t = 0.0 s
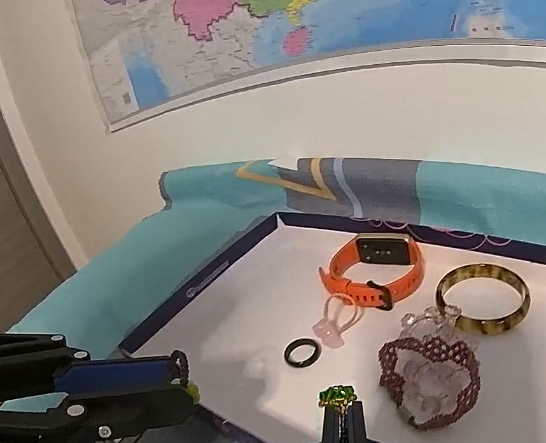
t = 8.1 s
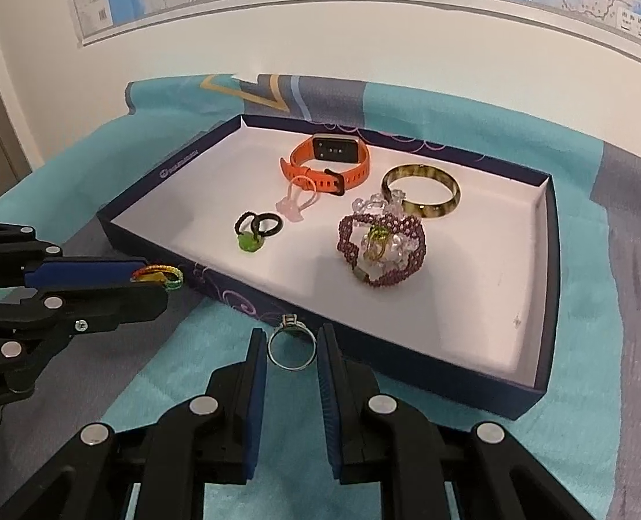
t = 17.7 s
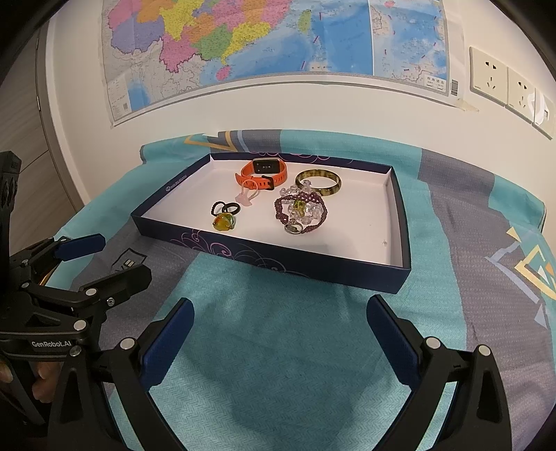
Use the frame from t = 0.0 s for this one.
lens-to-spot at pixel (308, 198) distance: 17 inches
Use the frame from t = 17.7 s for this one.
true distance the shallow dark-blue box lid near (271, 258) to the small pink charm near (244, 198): 5 inches
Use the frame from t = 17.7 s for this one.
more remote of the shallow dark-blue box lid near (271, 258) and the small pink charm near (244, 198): the small pink charm
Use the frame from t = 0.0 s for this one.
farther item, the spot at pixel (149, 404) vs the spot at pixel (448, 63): the spot at pixel (448, 63)
